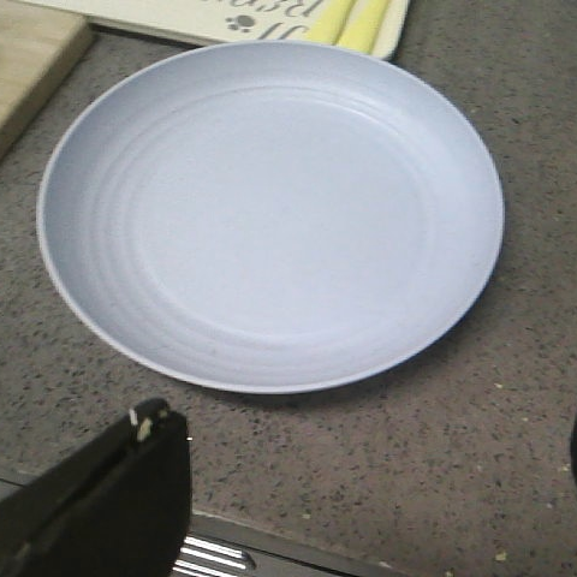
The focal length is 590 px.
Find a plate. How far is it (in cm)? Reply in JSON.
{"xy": [271, 215], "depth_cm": 32.0}
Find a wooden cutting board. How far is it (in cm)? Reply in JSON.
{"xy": [34, 45], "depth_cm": 36.4}
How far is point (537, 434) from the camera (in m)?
0.265
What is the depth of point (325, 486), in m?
0.246
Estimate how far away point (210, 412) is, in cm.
26.1
